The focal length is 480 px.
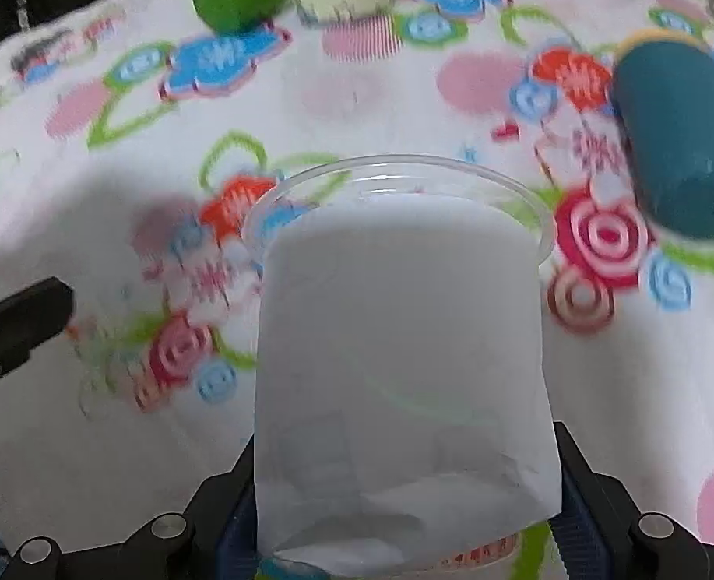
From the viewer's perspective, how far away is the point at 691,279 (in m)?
0.176

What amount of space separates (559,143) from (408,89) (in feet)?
0.282

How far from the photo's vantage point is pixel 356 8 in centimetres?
27.0

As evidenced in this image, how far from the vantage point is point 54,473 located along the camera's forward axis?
0.160m

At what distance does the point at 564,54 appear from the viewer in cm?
25.9

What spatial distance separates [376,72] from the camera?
0.256m

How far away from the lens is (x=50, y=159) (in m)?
0.253

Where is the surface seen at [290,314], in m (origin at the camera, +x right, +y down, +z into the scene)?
(-0.013, 0.005, 0.090)

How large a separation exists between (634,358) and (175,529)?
167 mm

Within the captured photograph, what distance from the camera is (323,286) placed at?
3.46 inches

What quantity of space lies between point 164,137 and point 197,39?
0.107 meters

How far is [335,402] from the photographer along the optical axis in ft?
0.259

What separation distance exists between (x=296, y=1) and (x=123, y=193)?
0.166 meters

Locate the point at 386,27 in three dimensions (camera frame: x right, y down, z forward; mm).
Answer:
(15, -172, 280)

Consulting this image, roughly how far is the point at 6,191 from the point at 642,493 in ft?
1.224

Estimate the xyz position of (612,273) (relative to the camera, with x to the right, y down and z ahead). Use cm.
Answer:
(10.7, -0.8, 18.1)

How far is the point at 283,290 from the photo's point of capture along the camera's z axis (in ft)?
0.307

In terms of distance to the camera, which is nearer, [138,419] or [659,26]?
[138,419]

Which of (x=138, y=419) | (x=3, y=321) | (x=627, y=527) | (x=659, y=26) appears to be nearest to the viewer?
(x=627, y=527)

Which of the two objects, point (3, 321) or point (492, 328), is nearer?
point (492, 328)

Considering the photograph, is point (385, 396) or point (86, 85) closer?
point (385, 396)

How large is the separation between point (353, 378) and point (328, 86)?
0.216m

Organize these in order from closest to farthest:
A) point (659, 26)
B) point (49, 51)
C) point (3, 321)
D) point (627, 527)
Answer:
point (627, 527)
point (3, 321)
point (659, 26)
point (49, 51)
